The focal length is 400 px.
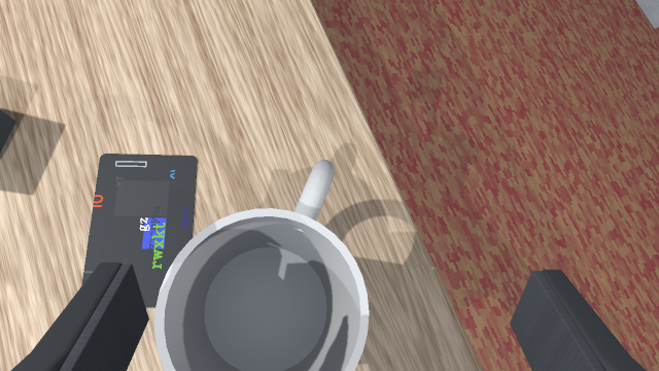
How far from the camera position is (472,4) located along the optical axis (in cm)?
151.7

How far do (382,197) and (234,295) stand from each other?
4.11 inches

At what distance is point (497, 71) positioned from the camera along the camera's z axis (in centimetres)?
144.6

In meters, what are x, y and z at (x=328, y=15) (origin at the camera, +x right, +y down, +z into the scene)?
(-0.002, -0.598, 1.407)

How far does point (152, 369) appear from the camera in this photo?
0.669 feet

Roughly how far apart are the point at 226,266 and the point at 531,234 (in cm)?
128.5

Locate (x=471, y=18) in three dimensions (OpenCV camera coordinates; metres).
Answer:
(0.532, -0.628, 1.498)

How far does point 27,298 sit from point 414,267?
20.9 cm

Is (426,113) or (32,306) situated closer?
(32,306)

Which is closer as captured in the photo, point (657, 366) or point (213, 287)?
point (213, 287)

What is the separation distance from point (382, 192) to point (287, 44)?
118mm

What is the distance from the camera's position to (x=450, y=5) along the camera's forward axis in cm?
150.0

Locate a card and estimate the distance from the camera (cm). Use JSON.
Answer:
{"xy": [142, 215], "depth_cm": 22.3}

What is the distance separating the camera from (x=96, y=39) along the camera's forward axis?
0.820ft

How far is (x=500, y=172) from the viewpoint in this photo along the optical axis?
133.2 centimetres

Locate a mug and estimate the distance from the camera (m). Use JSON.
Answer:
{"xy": [265, 294], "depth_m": 0.218}

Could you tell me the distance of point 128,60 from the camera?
249 millimetres

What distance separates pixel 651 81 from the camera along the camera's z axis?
1.54 m

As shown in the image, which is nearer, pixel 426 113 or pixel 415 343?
pixel 415 343
